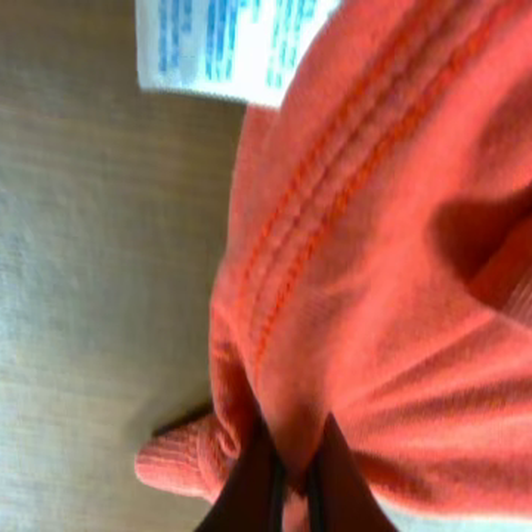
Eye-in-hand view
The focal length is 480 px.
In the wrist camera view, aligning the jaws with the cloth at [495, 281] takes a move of 3.5 centimeters right and 3.3 centimeters up.
